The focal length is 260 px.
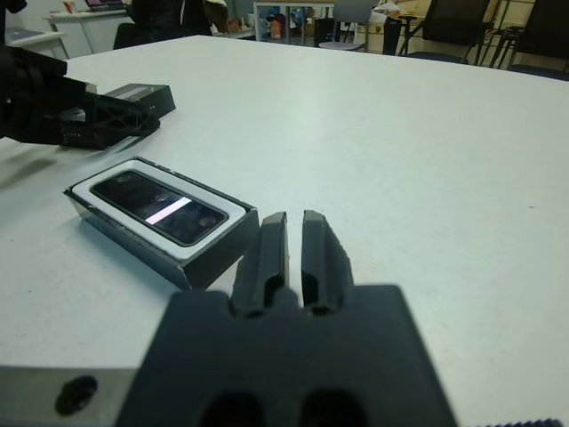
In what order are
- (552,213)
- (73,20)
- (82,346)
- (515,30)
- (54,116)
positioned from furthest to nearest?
(73,20), (515,30), (54,116), (552,213), (82,346)

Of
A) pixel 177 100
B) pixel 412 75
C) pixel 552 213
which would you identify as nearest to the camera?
pixel 552 213

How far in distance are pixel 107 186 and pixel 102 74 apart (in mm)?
447

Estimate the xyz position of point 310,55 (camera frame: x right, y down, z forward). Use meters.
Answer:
(0.033, -0.333, 0.508)

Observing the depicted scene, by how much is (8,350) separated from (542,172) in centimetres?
33.5

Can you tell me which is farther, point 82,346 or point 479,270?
point 479,270

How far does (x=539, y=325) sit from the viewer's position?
4.32 inches

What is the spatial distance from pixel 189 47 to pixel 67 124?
20.53 inches

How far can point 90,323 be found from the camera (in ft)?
0.369

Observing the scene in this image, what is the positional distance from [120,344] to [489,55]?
282.9 cm

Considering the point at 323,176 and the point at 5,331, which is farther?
the point at 323,176

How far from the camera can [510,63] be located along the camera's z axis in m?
1.847

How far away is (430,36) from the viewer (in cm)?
211.3

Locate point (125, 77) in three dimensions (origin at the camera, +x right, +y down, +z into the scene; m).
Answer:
(-0.276, -0.247, 0.429)

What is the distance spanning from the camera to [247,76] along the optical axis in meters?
0.409

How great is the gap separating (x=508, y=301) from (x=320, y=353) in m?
0.118

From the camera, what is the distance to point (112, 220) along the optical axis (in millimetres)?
133

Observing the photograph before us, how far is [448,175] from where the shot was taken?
0.196m

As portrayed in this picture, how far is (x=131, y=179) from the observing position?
0.520 ft

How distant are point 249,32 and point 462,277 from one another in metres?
5.564

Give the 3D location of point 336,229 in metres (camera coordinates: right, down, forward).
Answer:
(0.025, 0.001, 0.156)

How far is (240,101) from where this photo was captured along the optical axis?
32.6cm

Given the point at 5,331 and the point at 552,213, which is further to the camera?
the point at 552,213
